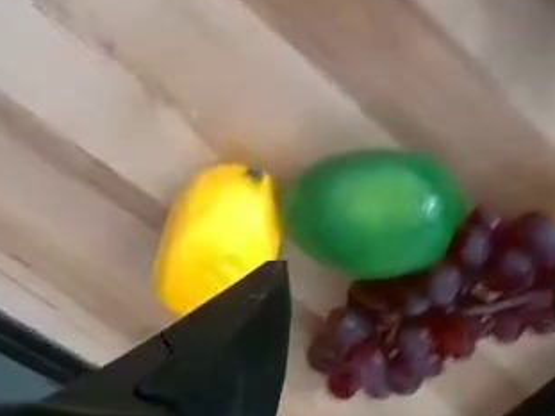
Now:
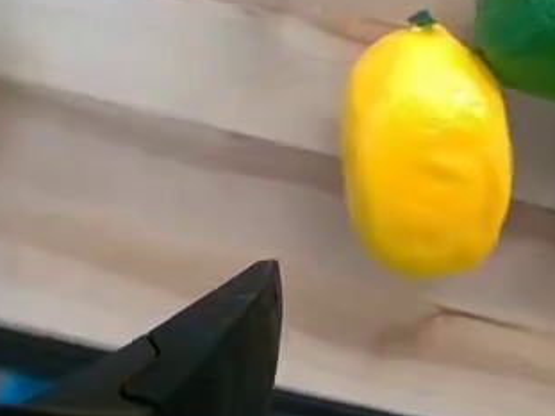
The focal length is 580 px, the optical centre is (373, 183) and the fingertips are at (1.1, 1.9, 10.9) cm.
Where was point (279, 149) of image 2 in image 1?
[125, 183]
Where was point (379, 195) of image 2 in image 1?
[177, 268]
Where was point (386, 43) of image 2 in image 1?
[226, 176]
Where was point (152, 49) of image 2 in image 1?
[59, 76]
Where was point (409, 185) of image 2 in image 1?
[197, 273]
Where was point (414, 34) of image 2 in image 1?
[246, 183]
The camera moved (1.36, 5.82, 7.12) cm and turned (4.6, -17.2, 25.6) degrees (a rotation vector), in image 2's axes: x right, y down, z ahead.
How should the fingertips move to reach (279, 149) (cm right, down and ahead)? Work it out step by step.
Same point in image 1: (125, 183)
Lens distortion: small
With the camera's turn undone = (125, 183) rotated by (-4.6, 17.2, -25.6) degrees = (338, 290)
Disparity in y = 290 − 149 = 141 px
Pixels from centre = 290 − 183 = 107 px
Depth = (focal length × move down − pixels from centre × move ahead) / disparity = (580 × 5.82 − 107 × 7.12) / 141 = (3375.6 − 761.84) / 141 = 2613.76 / 141 = 18.5 cm
Right of the camera = (x − centre x) × depth / focal length = (279 − 373) × 18.5 / 580 = -3.0 cm
Down from the camera = (y − centre y) × depth / focal length = (149 − 183) × 18.5 / 580 = -1.1 cm
Offset = (right, down, depth) − fingertips = (-3.0, -1.1, 18.5) − (1.1, 1.9, 10.9) = (-4.1, -3.0, 7.6) cm
Would the fingertips close on that exact spot? no
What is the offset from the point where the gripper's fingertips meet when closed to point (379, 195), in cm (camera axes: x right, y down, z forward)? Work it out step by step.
Same point in image 1: (177, 268)
Lens distortion: small
With the camera's turn undone = (177, 268) rotated by (-4.6, 17.2, -25.6) degrees = (415, 348)
Disparity in y = 348 − 195 = 153 px
Pixels from centre = 348 − 183 = 165 px
Depth = (focal length × move down − pixels from centre × move ahead) / disparity = (580 × 5.82 − 165 × 7.12) / 153 = (3375.6 − 1174.8) / 153 = 2200.8 / 153 = 14.4 cm
Right of the camera = (x − centre x) × depth / focal length = (379 − 373) × 14.4 / 580 = 0.1 cm
Down from the camera = (y − centre y) × depth / focal length = (195 − 183) × 14.4 / 580 = 0.3 cm
Offset = (right, down, depth) − fingertips = (0.1, 0.3, 14.4) − (1.1, 1.9, 10.9) = (-1.0, -1.6, 3.5) cm
Would the fingertips close on that exact spot? no
